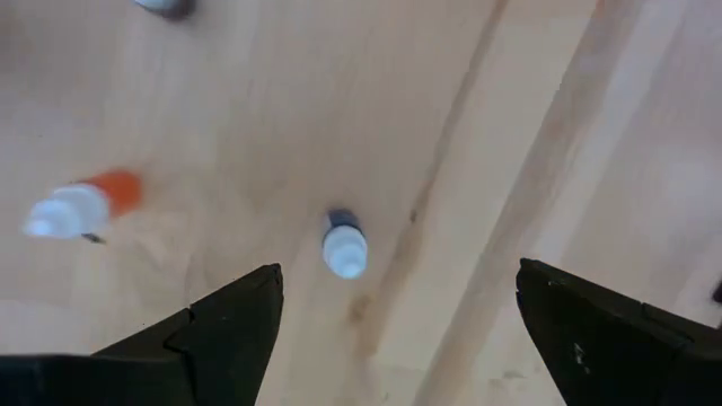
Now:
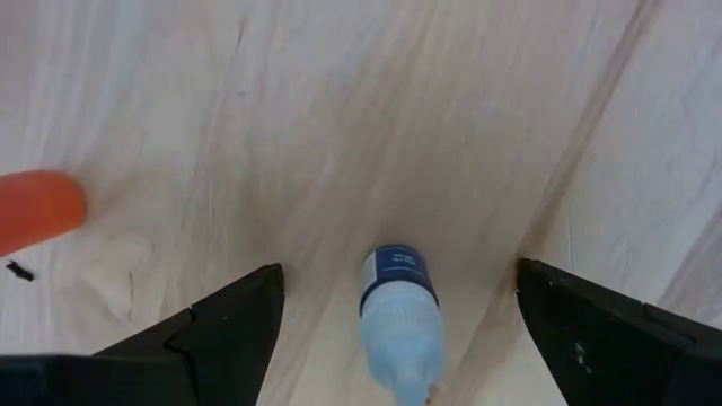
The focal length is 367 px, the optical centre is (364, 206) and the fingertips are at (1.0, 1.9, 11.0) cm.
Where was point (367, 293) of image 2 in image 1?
[325, 235]
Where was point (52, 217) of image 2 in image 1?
[118, 202]
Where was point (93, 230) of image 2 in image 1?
[146, 209]
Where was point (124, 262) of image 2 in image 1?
[167, 229]
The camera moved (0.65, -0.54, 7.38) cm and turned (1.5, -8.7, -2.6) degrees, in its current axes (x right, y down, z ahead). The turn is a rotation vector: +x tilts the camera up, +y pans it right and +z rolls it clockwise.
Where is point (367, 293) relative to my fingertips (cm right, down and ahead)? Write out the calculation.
In image 1: (325, 235)
Lens distortion: small
Without the rotation = (325, 235) rotated by (-1.5, 8.7, 2.6) degrees = (379, 244)
Disparity in y = 244 − 293 = -49 px
Pixels from centre = 244 − 206 = 38 px
Depth = (focal length × move down − pixels from centre × move ahead) / disparity = (367 × (-0.54) − 38 × 7.38) / (-49) = (-198.18 − 280.44) / (-49) = -478.62 / (-49) = 9.8 cm
Right of the camera = (x − centre x) × depth / focal length = (367 − 364) × 9.8 / 367 = 0.1 cm
Down from the camera = (y − centre y) × depth / focal length = (293 − 206) × 9.8 / 367 = 2.3 cm
Offset = (right, down, depth) − fingertips = (0.1, 2.3, 9.8) − (1.0, 1.9, 11.0) = (-0.9, 0.4, -1.2) cm
Between the fingers? yes
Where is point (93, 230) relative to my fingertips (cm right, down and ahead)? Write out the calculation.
In image 1: (146, 209)
Lens distortion: small
Without the rotation = (146, 209) rotated by (-1.5, 8.7, 2.6) degrees = (215, 210)
Disparity in x = 215 − 93 = 122 px
Pixels from centre = 215 − 364 = -149 px
Depth = (focal length × move right − pixels from centre × move ahead) / disparity = (367 × 0.65 − (-149) × 7.38) / 122 = (238.55 − (-1099.62)) / 122 = 1338.17 / 122 = 11.0 cm
Right of the camera = (x − centre x) × depth / focal length = (93 − 364) × 11.0 / 367 = -8.1 cm
Down from the camera = (y − centre y) × depth / focal length = (230 − 206) × 11.0 / 367 = 0.7 cm
Offset = (right, down, depth) − fingertips = (-8.1, 0.7, 11.0) − (1.0, 1.9, 11.0) = (-9.1, -1.2, 0.0) cm
Between the fingers? no
